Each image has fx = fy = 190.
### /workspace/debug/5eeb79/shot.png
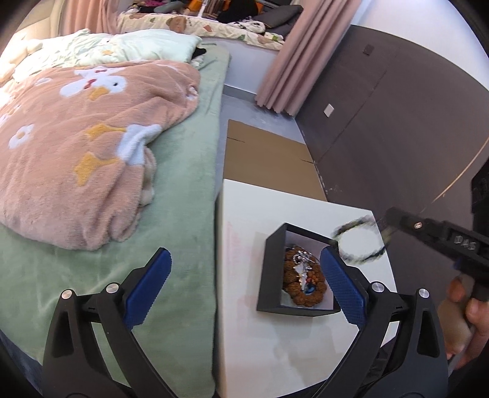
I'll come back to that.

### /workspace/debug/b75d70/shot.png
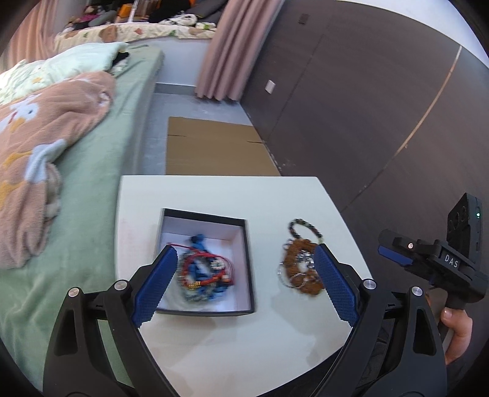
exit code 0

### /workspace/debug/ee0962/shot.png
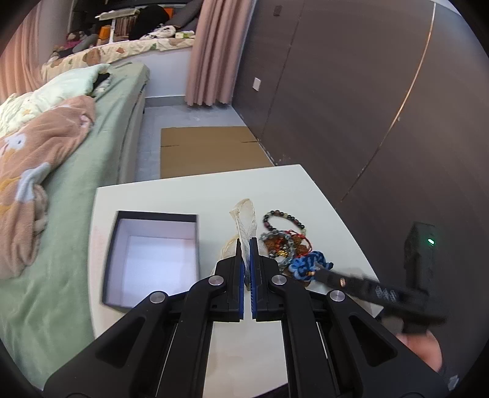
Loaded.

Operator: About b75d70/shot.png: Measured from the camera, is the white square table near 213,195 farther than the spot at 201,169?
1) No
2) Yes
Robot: 1
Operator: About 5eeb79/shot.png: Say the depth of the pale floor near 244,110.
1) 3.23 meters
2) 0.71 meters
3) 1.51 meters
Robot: 3
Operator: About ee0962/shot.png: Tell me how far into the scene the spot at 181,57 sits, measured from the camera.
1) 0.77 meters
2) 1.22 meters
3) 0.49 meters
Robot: 2
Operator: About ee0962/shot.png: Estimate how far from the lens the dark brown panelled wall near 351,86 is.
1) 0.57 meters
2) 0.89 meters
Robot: 1
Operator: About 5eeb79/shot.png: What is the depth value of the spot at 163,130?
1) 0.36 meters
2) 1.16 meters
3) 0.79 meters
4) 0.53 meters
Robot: 1
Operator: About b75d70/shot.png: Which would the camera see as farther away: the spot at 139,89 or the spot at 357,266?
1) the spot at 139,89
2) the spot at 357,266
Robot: 1
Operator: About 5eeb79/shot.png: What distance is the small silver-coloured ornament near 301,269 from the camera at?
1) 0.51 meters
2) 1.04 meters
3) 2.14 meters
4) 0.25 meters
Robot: 4
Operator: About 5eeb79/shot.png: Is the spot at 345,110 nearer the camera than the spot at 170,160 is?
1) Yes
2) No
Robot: 2
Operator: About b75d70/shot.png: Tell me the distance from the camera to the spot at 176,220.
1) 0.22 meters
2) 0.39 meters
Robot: 1
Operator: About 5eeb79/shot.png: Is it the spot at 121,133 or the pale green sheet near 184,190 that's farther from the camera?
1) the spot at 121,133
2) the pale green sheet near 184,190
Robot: 2
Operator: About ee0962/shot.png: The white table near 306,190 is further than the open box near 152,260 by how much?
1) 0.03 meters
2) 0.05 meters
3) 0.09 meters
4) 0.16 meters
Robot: 4
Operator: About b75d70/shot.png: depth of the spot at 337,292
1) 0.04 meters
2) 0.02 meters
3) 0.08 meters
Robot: 3
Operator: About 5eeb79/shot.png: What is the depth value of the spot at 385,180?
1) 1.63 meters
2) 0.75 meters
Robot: 2
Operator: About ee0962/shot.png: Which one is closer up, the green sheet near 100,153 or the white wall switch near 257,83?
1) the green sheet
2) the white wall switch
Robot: 1
